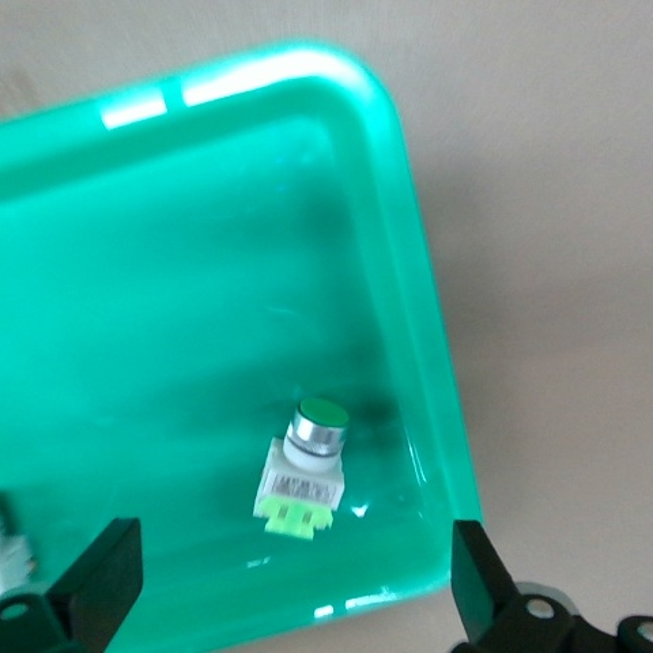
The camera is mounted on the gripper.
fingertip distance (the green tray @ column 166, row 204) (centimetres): 14.5
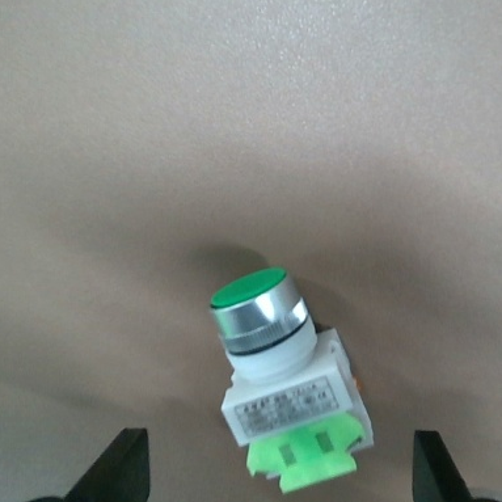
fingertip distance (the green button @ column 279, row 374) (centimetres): 3.2
